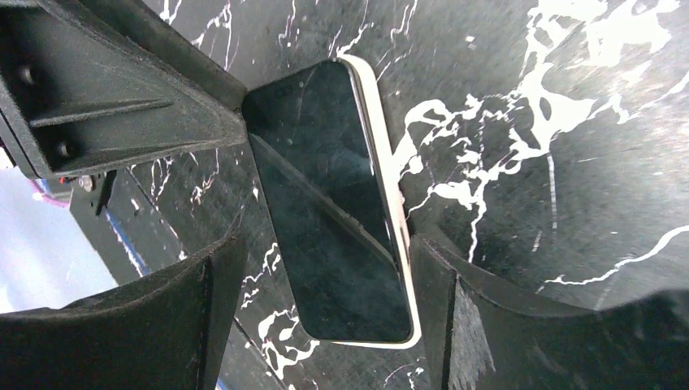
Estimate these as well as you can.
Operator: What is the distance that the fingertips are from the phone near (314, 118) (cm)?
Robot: 6.3
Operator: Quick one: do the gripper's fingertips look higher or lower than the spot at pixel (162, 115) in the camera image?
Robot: lower
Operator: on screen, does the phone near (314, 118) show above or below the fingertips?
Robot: above
